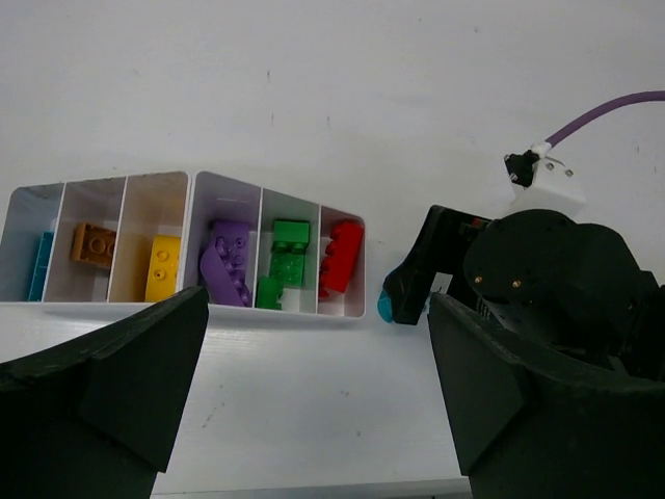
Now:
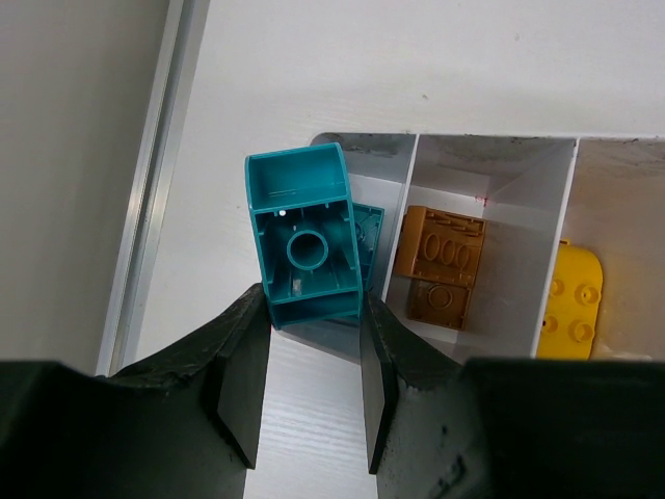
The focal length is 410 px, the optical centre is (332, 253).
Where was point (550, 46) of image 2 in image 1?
[188, 138]
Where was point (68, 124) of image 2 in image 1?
out of view
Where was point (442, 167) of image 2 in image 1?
[103, 203]
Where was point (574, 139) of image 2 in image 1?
[125, 178]
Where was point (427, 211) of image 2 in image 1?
[87, 225]
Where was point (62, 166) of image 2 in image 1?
out of view
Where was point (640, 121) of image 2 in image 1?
[242, 175]
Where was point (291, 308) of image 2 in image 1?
moved
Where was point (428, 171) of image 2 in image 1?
[101, 207]
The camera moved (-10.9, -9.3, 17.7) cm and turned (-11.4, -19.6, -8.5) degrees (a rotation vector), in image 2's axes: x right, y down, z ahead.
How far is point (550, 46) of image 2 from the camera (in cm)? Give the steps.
Match in image 1: (188, 138)
Lens distortion: small
Corrected for the turn = (188, 138) rotated by (11.4, 19.6, 8.5) degrees = (353, 41)
Disparity in x = 353 − 550 = -197 px
Pixels from centre = 353 − 332 = 21 px
Depth = (focal length × move right − pixels from centre × move ahead) / disparity = (410 × (-10.9) − 21 × 17.7) / (-197) = (-4469 − 371.7) / (-197) = -4840.7 / (-197) = 24.6 cm
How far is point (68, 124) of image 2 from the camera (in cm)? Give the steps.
Match in image 1: out of view, so can't triangulate
Depth by eye ≈ 24.4 cm
